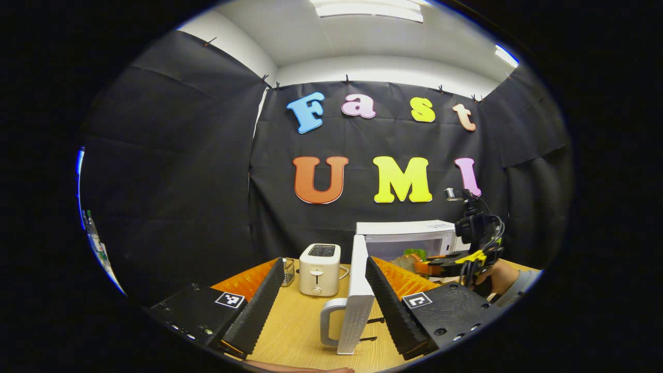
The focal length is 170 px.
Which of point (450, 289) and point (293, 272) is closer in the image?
point (450, 289)

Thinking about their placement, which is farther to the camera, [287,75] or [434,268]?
[287,75]

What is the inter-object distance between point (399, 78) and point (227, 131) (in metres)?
1.372

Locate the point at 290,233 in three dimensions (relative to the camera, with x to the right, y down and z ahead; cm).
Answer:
(-22.5, 28.8, 88.9)

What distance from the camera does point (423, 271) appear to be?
21.9cm

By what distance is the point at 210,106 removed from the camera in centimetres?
61.8

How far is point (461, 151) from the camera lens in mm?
827

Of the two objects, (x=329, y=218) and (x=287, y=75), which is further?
(x=287, y=75)

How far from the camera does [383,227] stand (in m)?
0.571

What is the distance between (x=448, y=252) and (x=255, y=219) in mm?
988

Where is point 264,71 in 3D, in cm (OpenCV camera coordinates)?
(-68.5, -138.1, 119.4)

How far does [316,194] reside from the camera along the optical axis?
916 millimetres

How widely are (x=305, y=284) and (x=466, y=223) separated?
1.488 feet

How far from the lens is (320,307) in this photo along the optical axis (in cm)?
35.6

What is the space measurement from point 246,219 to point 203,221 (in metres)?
0.288

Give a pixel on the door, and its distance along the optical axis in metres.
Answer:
[357,295], 0.142 metres

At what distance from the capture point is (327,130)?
3.184ft

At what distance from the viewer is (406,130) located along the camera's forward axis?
922 mm
